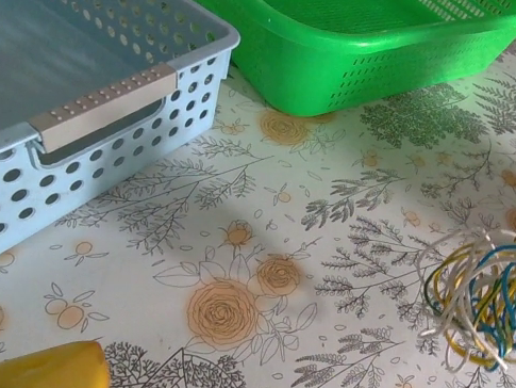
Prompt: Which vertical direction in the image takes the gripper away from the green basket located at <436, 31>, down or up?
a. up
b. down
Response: b

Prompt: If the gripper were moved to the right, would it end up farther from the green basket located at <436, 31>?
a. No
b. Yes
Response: a

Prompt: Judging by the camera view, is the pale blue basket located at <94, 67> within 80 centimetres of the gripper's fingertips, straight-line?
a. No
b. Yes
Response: b

